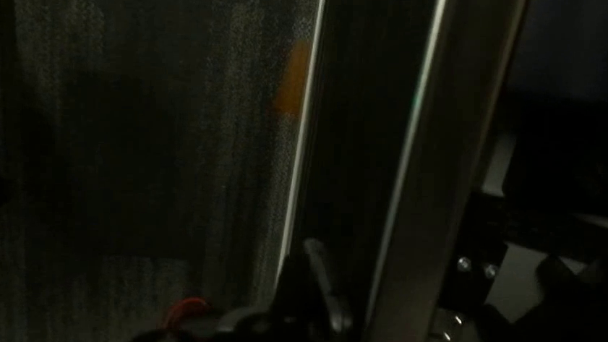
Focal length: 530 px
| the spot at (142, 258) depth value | 1093 mm |
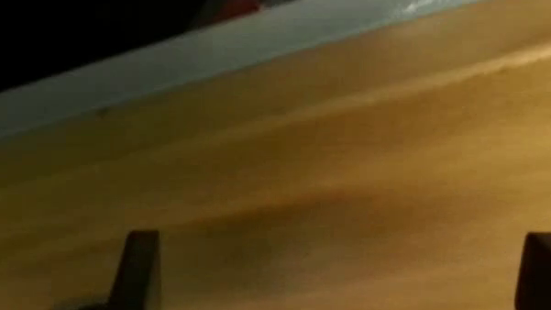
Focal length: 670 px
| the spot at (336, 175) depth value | 258 mm |
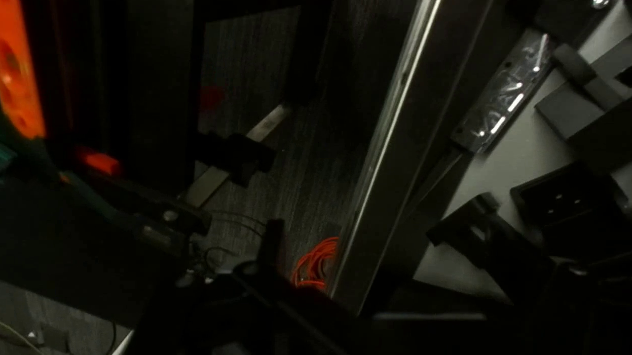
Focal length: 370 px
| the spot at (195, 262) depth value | 1533 mm |
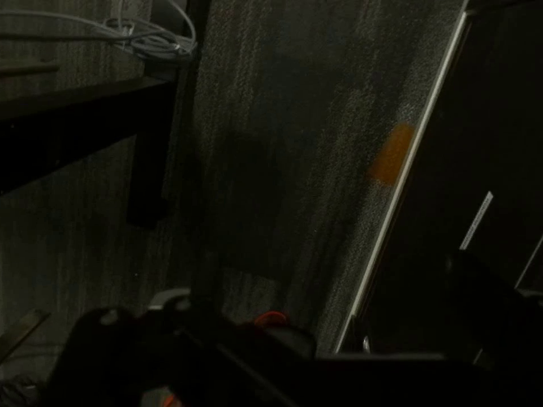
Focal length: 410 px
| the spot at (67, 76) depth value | 960 mm |
